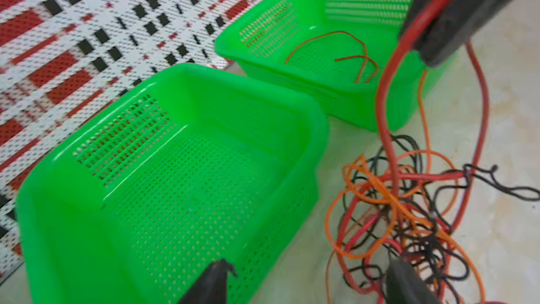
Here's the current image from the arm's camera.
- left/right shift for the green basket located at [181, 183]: 17.4 cm left
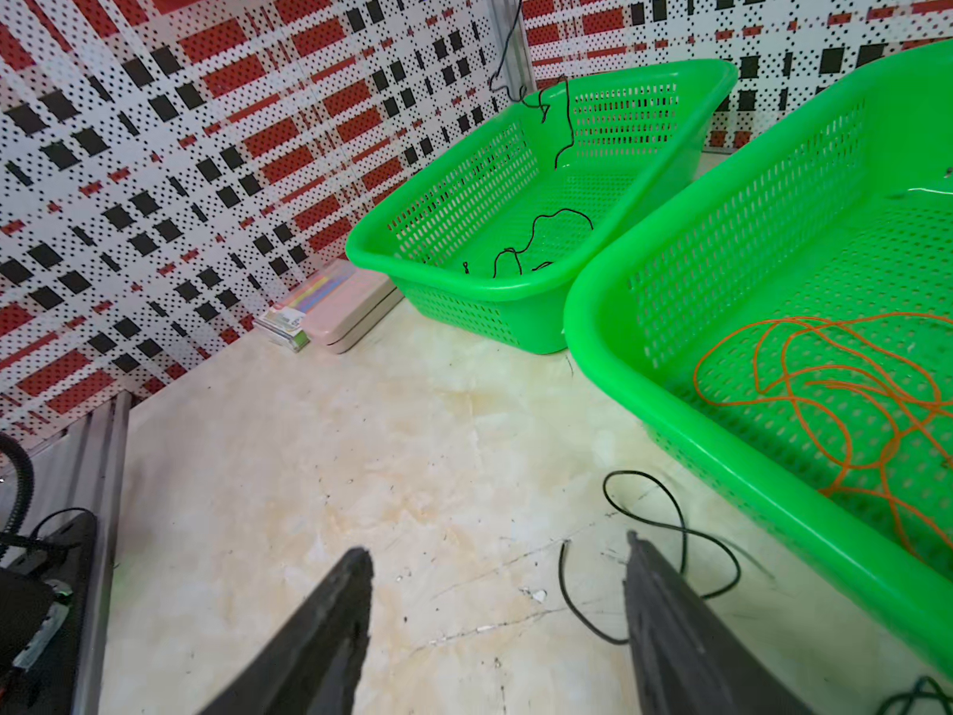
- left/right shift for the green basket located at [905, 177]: 32.7 cm right
